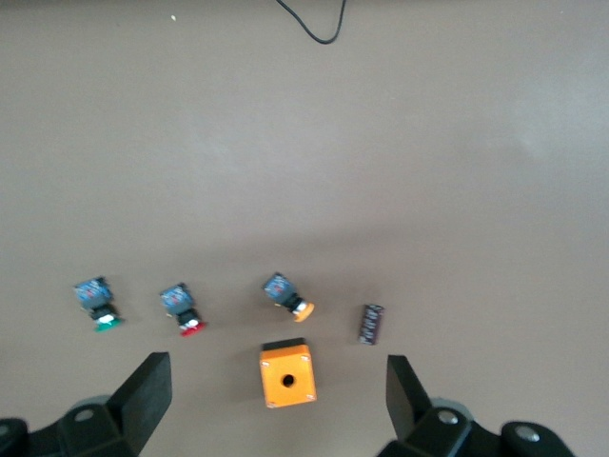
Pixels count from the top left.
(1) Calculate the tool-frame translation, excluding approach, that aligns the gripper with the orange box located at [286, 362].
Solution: 0.016m left, 0.183m down
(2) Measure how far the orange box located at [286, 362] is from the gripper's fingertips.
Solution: Approx. 0.413m
